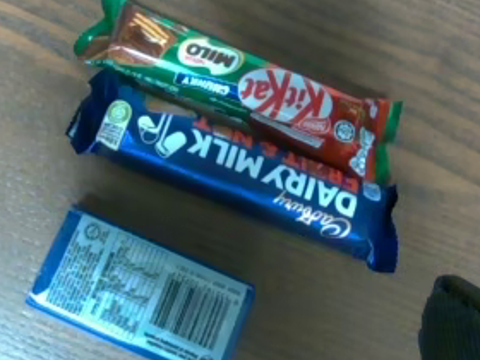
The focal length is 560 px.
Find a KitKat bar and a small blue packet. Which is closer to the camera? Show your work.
KitKat bar: pixel (184, 64), depth ~ 22.9 cm
Small blue packet: pixel (127, 288), depth ~ 20.1 cm
Depths: 20.1 < 22.9
Answer: small blue packet
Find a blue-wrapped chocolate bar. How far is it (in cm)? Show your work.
Position in the image: (168, 143)
Edges: (81, 106), (395, 233)
Apparent span = sqrt((395 - 81)**2 + (233 - 106)**2) = 339 px
Physical span ~ 13.8 cm
Depth = focal length * physical span / apparent span = 560 * 13.8 / 339 = 22.8 cm
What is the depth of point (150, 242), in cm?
20.7
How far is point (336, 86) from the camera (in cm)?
25.7
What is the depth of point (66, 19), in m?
0.249
